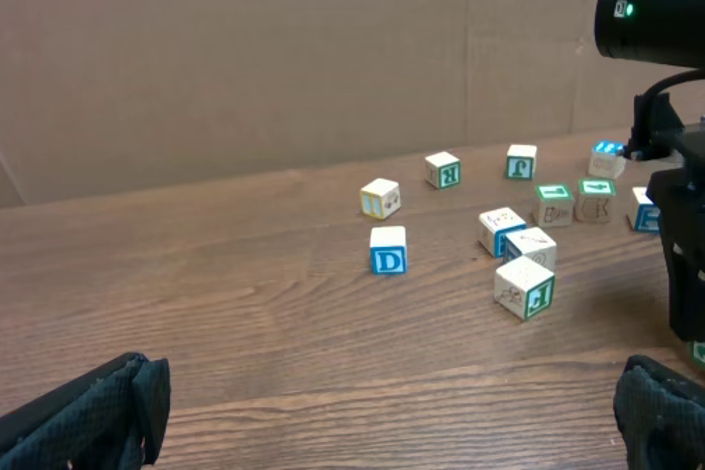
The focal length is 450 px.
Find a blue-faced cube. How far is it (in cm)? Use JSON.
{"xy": [388, 237], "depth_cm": 38.6}
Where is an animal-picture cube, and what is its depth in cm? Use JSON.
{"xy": [502, 221], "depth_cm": 39.5}
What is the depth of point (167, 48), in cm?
55.9
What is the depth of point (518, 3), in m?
0.542
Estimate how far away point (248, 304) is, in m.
0.379
